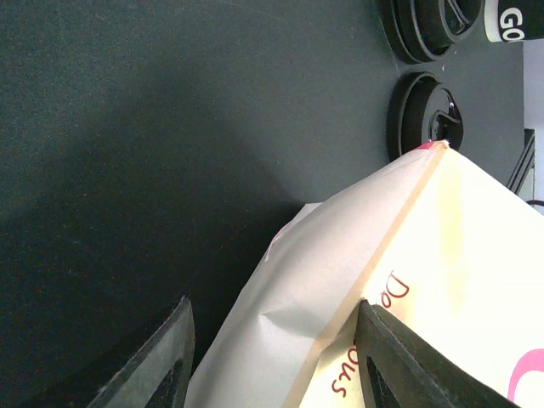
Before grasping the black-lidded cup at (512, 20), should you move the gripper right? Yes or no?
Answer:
yes
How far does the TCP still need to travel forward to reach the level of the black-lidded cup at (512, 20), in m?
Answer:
0.303 meters in the pointing direction.
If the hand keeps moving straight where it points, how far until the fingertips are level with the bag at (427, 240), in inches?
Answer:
About 0.8 inches.
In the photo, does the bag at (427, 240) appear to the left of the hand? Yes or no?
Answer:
no
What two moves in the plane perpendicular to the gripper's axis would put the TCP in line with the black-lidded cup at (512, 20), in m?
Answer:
Shift 0.231 meters to the right and 0.096 meters up.
